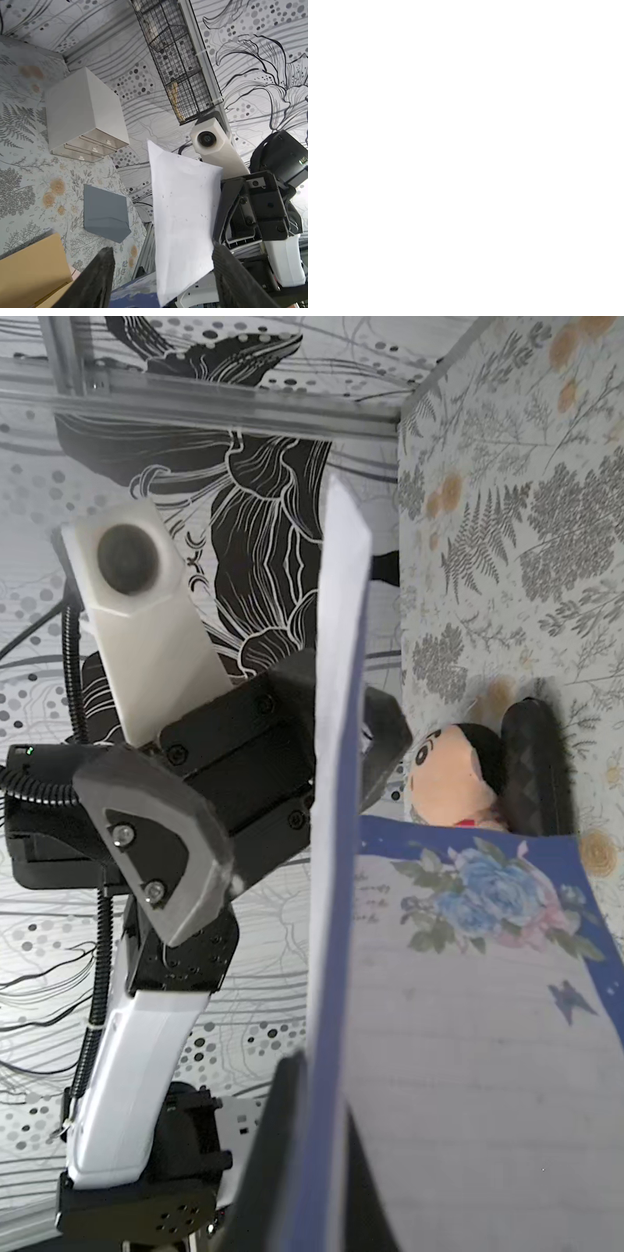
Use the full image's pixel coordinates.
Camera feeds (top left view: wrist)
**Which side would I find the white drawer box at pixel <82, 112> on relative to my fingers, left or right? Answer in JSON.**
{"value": "left"}

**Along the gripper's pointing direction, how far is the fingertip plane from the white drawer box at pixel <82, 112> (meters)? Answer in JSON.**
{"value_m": 0.353}

